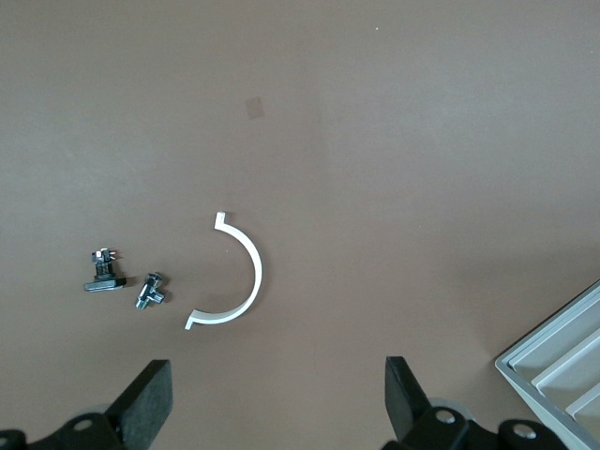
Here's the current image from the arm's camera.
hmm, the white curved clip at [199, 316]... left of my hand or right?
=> left
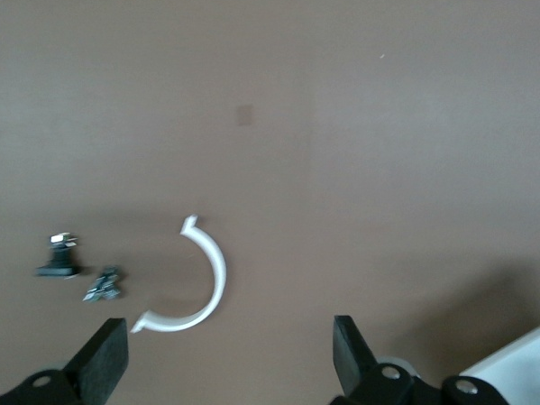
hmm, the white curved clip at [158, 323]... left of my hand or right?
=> left
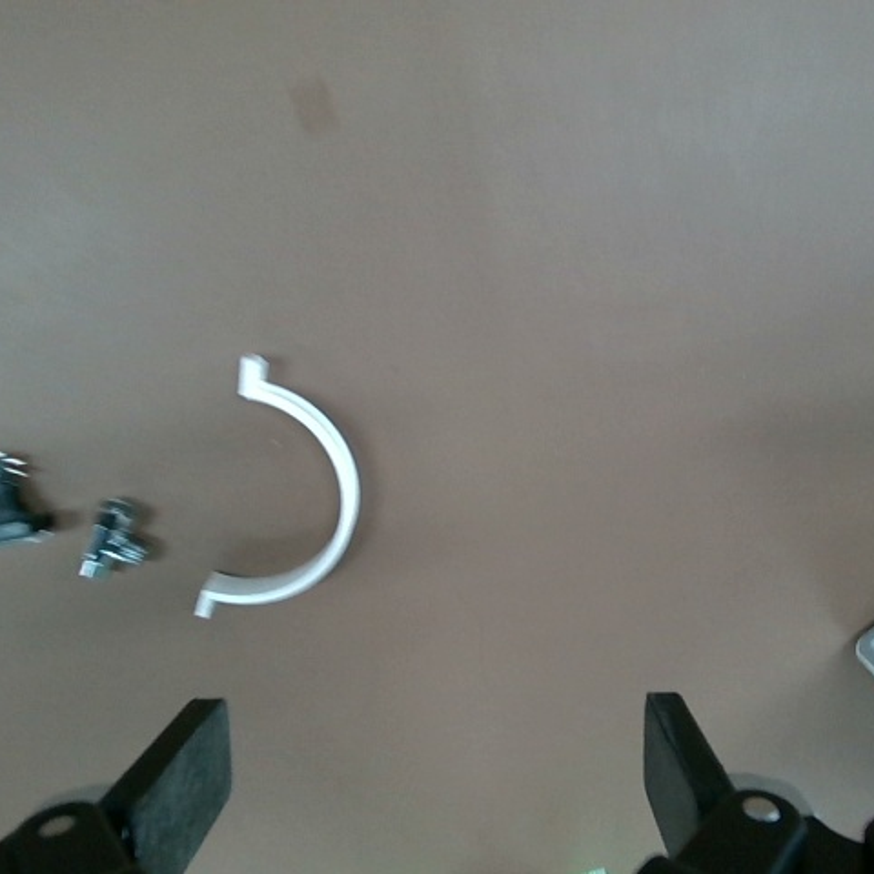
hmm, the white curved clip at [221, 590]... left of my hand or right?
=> left
